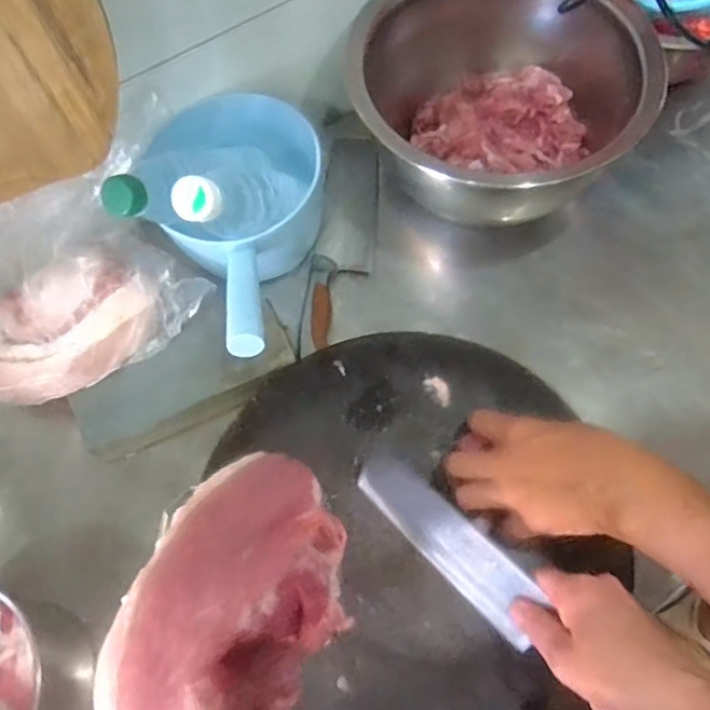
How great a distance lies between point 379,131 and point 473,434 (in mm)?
275

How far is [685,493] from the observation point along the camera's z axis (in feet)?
1.228

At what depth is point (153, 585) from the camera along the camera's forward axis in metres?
0.344

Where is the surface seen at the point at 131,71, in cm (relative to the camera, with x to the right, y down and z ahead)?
(-19.2, -24.3, 53.2)

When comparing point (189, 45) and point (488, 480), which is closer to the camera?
point (488, 480)

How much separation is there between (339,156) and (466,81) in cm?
15.9

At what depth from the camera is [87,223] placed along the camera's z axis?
1.882 feet

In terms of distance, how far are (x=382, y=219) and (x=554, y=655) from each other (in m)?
0.448

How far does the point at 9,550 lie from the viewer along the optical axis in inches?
22.67

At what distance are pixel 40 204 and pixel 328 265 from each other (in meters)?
0.270

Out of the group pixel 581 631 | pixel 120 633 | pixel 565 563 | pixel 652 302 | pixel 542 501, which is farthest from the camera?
pixel 652 302

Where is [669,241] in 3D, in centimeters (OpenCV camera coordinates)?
(33.9, -12.3, 65.7)

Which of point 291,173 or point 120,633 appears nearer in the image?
point 120,633

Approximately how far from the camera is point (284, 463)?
0.415 metres

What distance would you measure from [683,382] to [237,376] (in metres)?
0.415

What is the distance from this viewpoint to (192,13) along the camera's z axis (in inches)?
20.87

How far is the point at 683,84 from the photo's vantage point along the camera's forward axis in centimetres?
72.3

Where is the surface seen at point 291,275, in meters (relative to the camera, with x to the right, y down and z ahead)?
(-0.067, -0.086, 0.670)

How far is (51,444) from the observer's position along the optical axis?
0.611 meters

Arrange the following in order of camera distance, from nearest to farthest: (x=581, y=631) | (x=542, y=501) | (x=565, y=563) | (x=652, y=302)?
(x=581, y=631), (x=542, y=501), (x=565, y=563), (x=652, y=302)

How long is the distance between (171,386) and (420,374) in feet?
0.729

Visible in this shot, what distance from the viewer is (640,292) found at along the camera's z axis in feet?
2.075

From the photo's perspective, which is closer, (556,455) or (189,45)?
(556,455)
